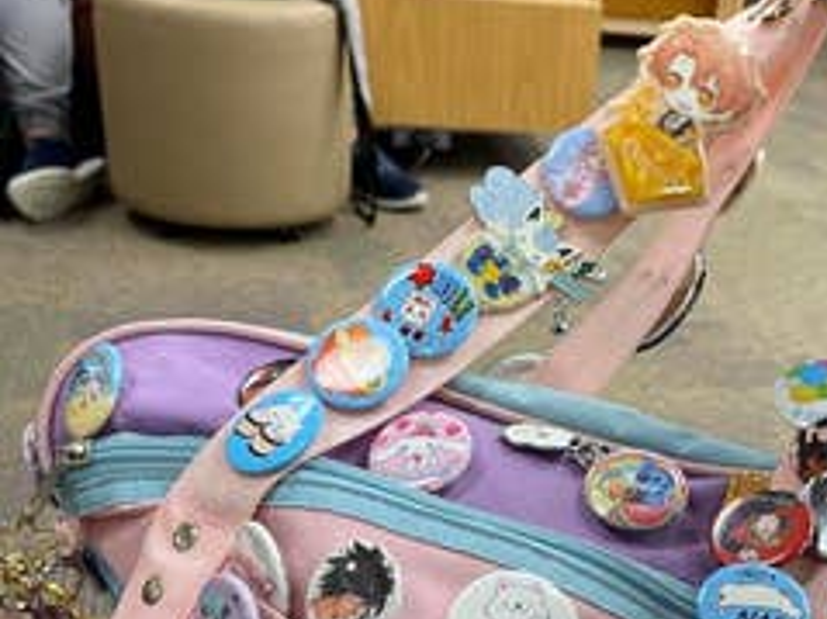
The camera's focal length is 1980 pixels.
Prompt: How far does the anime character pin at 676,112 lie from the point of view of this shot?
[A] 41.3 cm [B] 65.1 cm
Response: B

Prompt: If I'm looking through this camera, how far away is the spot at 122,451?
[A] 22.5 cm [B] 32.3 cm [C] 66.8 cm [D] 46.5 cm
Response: C

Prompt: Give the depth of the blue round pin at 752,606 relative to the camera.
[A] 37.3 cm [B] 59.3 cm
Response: B

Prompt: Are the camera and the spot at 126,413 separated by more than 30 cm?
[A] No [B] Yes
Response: B

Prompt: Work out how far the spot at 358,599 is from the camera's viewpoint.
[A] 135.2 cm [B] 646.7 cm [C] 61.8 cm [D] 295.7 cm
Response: C

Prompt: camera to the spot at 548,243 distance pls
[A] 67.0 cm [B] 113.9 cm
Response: A

